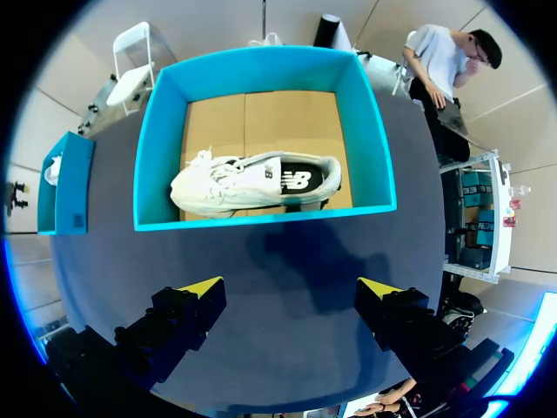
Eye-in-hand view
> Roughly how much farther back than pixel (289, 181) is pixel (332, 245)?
5.5 centimeters.
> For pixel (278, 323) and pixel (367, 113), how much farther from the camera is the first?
9.2 centimeters.
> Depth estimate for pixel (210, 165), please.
24.7 centimeters.
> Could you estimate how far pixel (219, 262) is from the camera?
33.5 centimeters.
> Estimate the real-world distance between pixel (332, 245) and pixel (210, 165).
26.6 centimeters.
